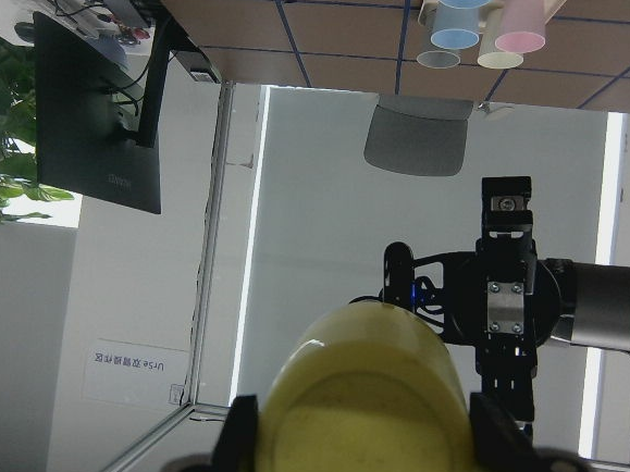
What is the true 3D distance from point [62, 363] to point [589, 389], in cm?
258.9 cm
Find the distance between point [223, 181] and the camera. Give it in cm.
140.4 cm
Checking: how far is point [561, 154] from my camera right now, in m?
2.409 m
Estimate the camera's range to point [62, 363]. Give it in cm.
264.0 cm
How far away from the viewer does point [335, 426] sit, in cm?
13.3 cm
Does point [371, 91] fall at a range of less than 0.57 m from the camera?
nope
